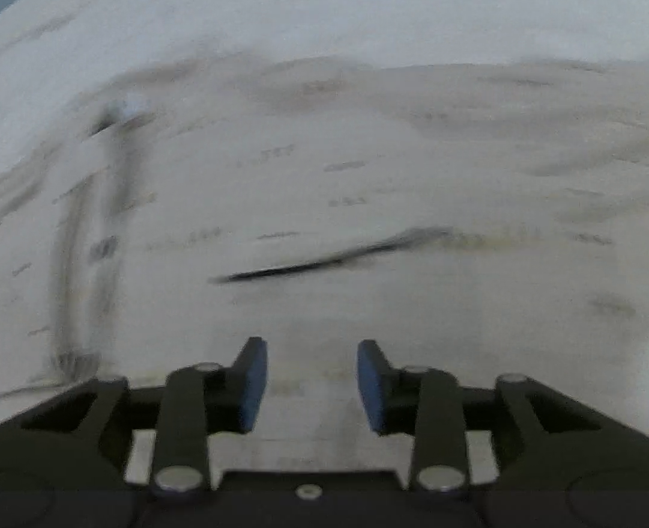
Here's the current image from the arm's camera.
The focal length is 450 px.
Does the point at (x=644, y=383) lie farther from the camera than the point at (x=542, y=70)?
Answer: No.
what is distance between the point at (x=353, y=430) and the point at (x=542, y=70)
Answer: About 28.0 centimeters.
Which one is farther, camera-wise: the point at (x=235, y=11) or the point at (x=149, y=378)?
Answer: The point at (x=235, y=11).
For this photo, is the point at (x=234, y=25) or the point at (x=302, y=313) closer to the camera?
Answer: The point at (x=302, y=313).
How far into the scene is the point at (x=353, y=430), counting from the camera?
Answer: About 17.8 centimeters.
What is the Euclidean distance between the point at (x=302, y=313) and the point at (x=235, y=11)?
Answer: About 42.7 centimeters.
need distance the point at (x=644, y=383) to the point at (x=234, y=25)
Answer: About 49.3 centimeters.
